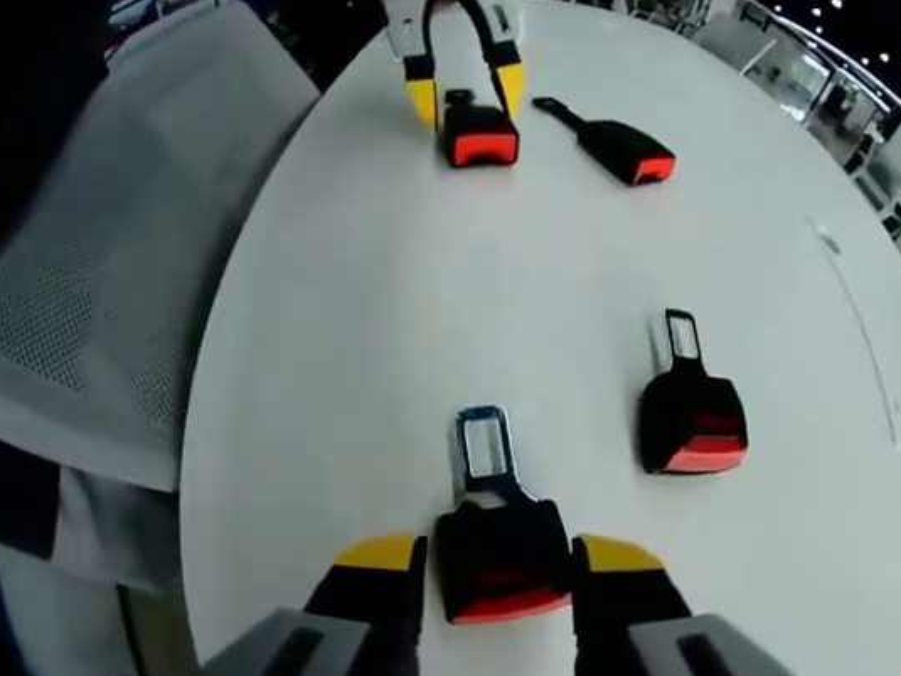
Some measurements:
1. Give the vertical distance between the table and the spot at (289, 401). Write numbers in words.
Zero centimetres
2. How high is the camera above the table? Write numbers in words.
Sixteen centimetres
